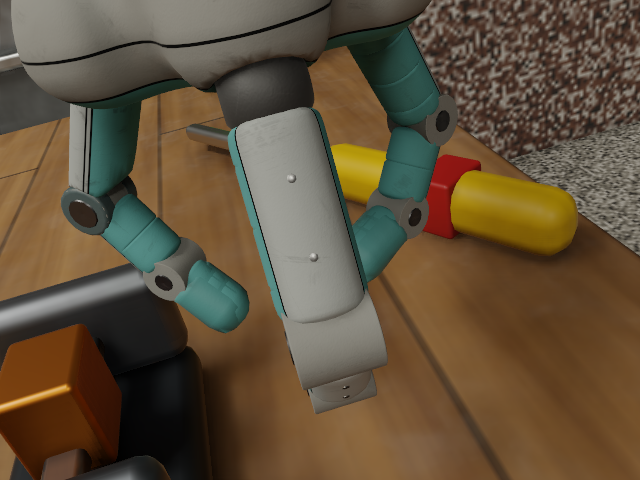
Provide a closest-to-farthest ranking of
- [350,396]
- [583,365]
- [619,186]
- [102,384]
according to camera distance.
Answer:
[350,396] → [102,384] → [583,365] → [619,186]

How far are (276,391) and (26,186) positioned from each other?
45.3 cm

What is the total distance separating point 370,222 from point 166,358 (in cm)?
13.2

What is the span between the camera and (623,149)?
2.02 m

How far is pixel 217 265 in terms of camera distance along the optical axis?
416 mm

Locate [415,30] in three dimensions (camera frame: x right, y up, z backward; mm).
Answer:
(294, 644, -1811)

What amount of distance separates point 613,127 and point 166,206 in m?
2.08

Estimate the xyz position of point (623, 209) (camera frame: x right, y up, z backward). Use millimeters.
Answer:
(887, 89, -1721)

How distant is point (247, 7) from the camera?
0.12m

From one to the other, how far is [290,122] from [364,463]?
17.8 cm

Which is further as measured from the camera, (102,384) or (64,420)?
(102,384)

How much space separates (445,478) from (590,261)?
16.7 centimetres

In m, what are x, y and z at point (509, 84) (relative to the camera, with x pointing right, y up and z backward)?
(0.636, 0.521, -1.975)

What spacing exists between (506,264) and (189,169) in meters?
0.34

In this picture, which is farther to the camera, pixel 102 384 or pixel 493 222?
pixel 493 222

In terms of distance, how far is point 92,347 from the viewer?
24.0 centimetres

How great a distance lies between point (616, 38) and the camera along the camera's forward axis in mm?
1987

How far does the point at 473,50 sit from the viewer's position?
6.190 ft

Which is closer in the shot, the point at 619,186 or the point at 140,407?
the point at 140,407

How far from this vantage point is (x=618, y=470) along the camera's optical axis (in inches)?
9.09

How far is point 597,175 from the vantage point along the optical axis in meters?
1.91

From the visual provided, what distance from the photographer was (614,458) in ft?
0.77

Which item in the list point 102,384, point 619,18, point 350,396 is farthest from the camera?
point 619,18
